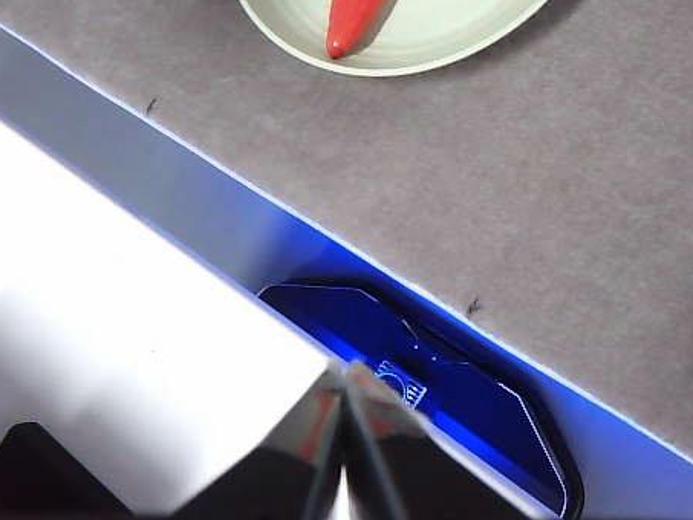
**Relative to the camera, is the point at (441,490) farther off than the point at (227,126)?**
no

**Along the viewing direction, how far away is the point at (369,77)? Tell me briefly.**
The point at (369,77) sits 36.2 cm from the camera.

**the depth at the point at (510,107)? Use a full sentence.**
The image puts the point at (510,107) at a depth of 33.6 cm.

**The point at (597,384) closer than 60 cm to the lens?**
yes

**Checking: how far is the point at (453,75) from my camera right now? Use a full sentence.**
The image puts the point at (453,75) at a depth of 34.8 cm.

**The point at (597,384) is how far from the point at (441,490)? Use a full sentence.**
The distance separating the point at (441,490) and the point at (597,384) is roughly 24.5 cm.

